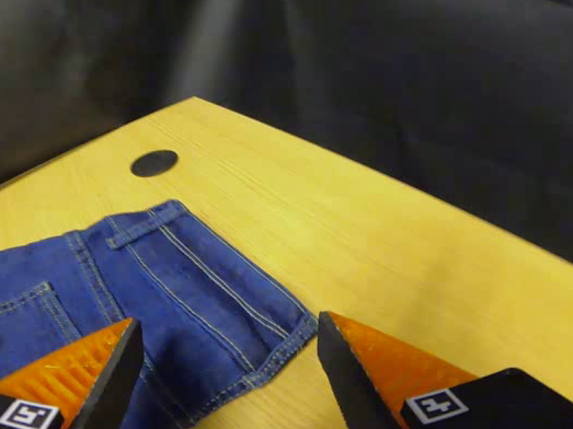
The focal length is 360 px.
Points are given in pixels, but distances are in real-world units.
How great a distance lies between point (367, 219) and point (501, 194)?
36.8 cm

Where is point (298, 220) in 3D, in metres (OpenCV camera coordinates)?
(0.010, 0.006, 0.288)

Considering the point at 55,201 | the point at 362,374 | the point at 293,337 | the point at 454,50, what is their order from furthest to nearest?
the point at 454,50
the point at 55,201
the point at 293,337
the point at 362,374

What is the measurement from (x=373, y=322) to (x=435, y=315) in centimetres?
4.4

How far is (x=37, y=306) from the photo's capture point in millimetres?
190

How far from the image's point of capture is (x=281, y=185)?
327 mm

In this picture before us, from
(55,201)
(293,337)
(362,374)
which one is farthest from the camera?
(55,201)

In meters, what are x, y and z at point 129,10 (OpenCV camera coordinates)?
(-0.205, -0.316, 0.365)

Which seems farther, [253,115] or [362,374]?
[253,115]

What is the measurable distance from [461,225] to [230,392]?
22.5 centimetres

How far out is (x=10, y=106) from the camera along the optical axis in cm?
30.4

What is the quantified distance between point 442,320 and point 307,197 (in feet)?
0.549

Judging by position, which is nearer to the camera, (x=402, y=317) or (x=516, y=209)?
(x=402, y=317)

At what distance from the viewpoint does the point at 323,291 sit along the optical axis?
8.96 inches

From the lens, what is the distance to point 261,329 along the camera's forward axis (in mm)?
196

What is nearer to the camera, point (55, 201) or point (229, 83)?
point (55, 201)

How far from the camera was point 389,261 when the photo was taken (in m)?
0.247

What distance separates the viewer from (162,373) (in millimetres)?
166

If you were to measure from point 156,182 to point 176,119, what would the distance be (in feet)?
0.548

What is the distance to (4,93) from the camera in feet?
0.946

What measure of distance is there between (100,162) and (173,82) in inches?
8.25

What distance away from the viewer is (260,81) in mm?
640

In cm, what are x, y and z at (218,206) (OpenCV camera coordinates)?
(-6.0, -0.8, 30.8)
